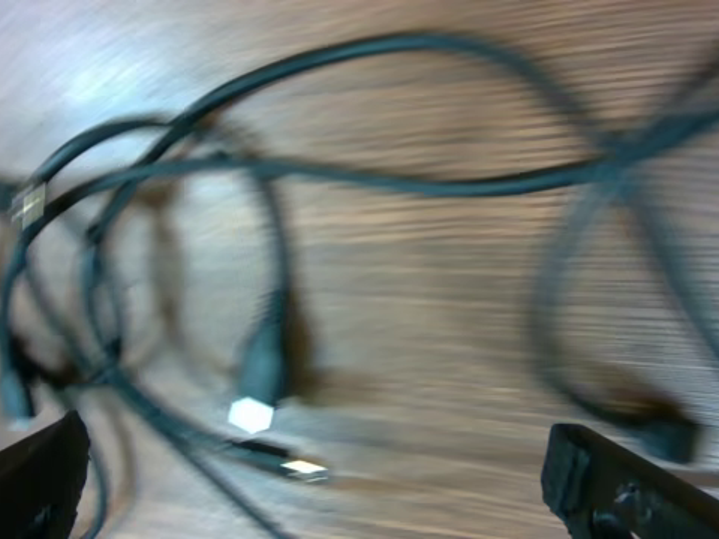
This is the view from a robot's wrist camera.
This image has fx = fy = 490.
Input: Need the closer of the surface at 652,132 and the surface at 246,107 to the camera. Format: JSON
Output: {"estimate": "surface at 652,132"}
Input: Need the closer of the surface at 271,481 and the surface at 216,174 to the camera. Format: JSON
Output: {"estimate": "surface at 216,174"}
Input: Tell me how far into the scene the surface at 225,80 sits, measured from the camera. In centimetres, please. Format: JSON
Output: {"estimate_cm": 17.5}
